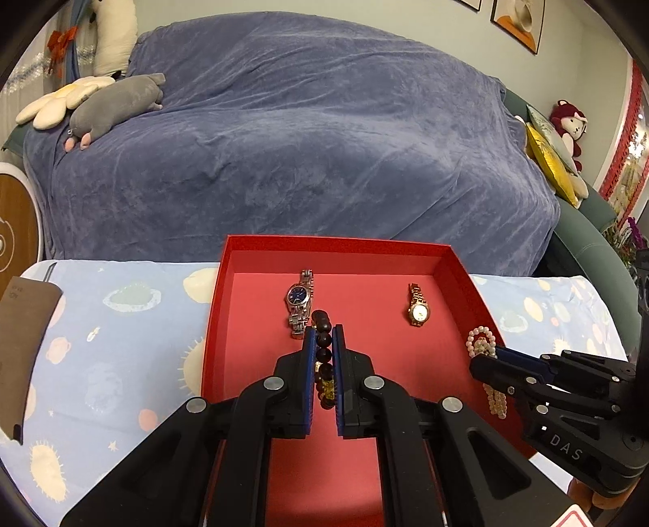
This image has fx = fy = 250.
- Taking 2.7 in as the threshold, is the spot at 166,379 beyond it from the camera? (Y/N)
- Y
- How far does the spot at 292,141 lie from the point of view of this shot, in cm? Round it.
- 57 cm or so.
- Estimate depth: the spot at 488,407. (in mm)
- Its depth is about 181 mm.
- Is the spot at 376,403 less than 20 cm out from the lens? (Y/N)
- Y
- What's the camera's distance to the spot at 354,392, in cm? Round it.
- It's about 8 cm away.
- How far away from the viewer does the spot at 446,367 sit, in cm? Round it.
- About 21 cm.
